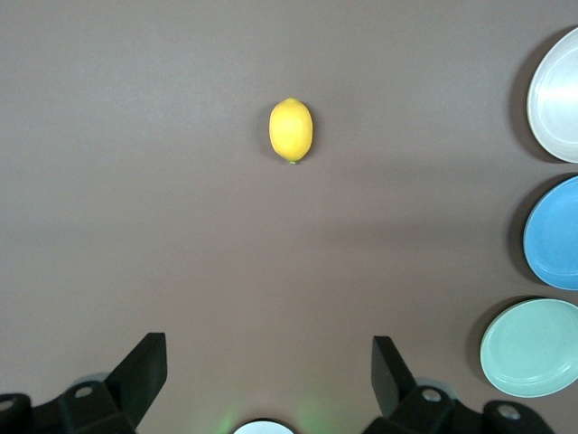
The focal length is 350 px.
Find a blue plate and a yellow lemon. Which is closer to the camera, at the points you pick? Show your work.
Blue plate: pixel (555, 233), depth ≈ 56.9 cm
Yellow lemon: pixel (291, 130), depth ≈ 48.1 cm
Comparison: 48.1 < 56.9
Closer: yellow lemon
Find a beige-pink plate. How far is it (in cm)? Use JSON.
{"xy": [558, 95], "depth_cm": 51.6}
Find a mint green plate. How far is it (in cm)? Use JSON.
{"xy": [532, 349], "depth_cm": 62.4}
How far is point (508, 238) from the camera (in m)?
0.581
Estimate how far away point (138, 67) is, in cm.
51.7
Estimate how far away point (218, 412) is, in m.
0.670
